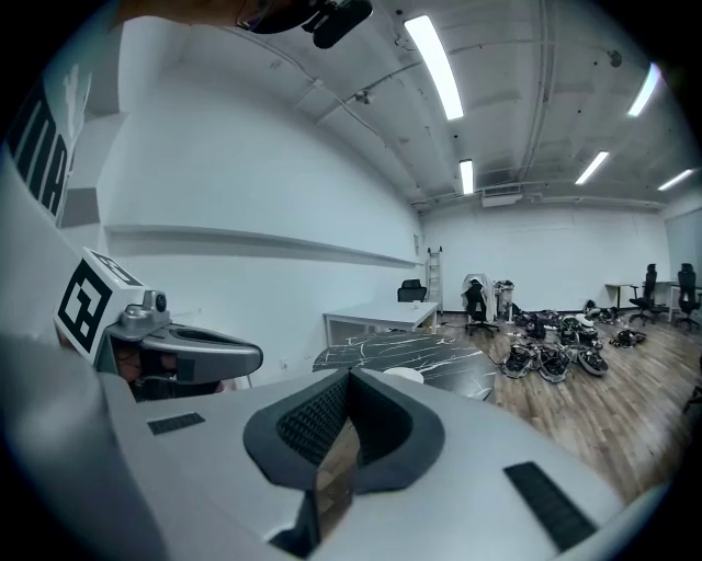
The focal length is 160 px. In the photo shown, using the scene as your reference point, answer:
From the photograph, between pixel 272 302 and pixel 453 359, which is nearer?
pixel 453 359

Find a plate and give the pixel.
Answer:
[404, 375]

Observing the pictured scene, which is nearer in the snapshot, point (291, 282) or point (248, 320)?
point (248, 320)

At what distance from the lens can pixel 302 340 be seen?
1.519 m

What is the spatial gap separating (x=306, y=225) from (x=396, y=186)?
2773 millimetres

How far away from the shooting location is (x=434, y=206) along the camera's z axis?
13.706 ft

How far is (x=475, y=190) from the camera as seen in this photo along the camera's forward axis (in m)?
2.982

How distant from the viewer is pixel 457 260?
3970mm

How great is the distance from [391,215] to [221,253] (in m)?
2.768

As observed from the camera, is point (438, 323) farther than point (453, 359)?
Yes

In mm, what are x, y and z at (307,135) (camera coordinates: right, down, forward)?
(-501, -1639, 1432)

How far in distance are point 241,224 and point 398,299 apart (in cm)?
250.0

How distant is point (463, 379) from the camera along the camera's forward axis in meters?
0.469

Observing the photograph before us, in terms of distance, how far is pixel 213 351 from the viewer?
0.109m

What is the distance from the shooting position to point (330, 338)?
1.755 metres

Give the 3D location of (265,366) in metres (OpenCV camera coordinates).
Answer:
(-0.729, 0.698, 1.207)

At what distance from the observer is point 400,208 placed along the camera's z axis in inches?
133.41

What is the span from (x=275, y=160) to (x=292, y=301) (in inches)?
50.64
